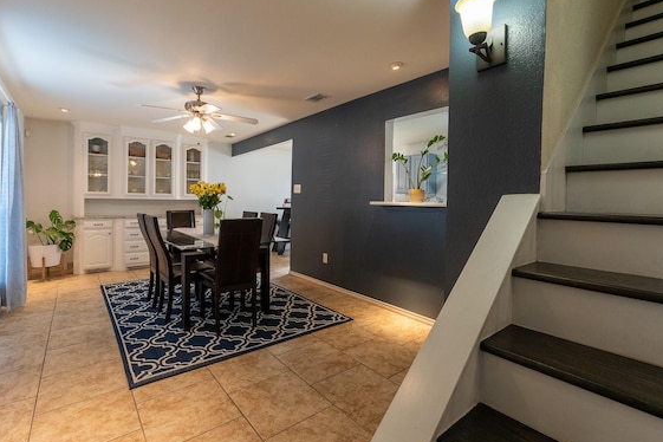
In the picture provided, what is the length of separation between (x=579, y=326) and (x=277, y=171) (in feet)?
22.2

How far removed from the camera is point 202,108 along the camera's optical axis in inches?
128

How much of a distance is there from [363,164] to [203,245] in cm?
196

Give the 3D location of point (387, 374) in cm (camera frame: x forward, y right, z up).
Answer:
(223, 37, -103)

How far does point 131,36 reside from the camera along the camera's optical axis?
2.30m

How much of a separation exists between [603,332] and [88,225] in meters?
6.02

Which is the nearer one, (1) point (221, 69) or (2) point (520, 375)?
(2) point (520, 375)

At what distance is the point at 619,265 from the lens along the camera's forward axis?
1.11m

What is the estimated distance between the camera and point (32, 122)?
476cm

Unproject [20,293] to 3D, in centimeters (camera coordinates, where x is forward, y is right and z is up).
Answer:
(324, -323, -75)

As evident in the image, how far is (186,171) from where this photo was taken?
5.86 metres

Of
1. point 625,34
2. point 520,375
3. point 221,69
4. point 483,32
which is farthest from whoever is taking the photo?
point 221,69

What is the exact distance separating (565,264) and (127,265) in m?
5.82

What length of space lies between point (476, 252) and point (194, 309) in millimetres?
3124

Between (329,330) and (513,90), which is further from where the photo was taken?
(329,330)

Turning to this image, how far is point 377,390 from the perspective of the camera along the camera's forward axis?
2037 millimetres

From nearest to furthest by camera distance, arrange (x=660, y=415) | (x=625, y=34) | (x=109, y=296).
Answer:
(x=660, y=415), (x=625, y=34), (x=109, y=296)

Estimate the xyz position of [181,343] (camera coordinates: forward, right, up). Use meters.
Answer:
(2.56, -1.21, -0.98)

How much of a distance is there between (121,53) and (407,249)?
3.10 m

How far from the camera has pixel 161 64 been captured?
278 cm

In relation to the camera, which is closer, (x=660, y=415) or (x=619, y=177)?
(x=660, y=415)

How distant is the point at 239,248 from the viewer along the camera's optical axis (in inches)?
109

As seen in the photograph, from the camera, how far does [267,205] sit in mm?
7187
